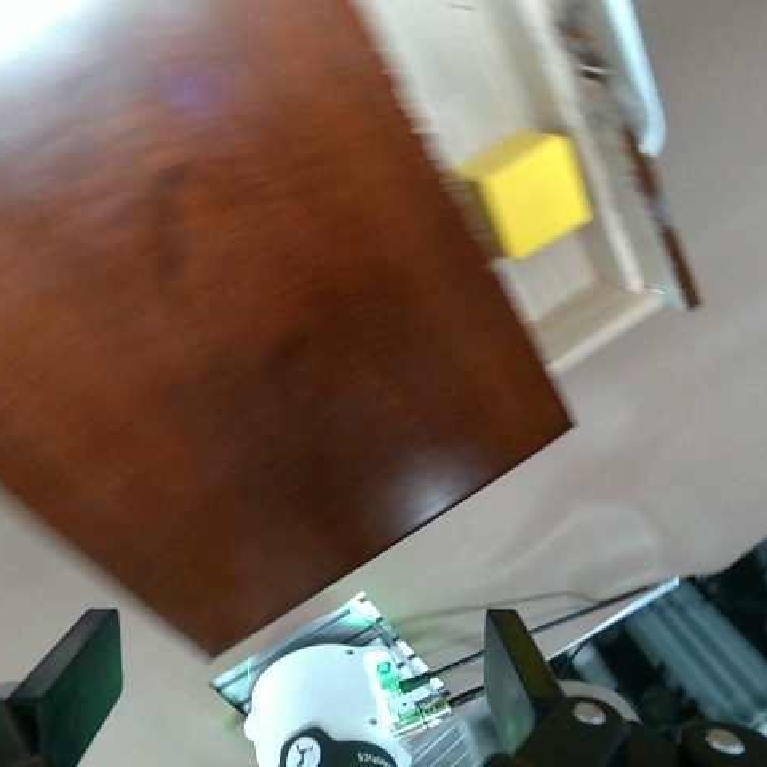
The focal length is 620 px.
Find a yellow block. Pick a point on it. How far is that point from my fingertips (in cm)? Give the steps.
Where the fingertips would meet: at (303, 624), depth ~ 16.4 cm
Yellow block: at (526, 179), depth ~ 32.2 cm
Ahead = object depth - fingertip depth = 32.2 - 16.4 = 15.8 cm
Right of the fingertips ~ 10.6 cm
Down from the fingertips ~ -17.2 cm
Straight-line distance = sqrt(ahead**2 + right**2 + down**2) = sqrt(15.8**2 + 10.6**2 + (-17.2)**2) = 25.6 cm
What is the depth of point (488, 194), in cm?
32.0
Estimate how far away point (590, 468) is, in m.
0.65
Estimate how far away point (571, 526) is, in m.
0.67
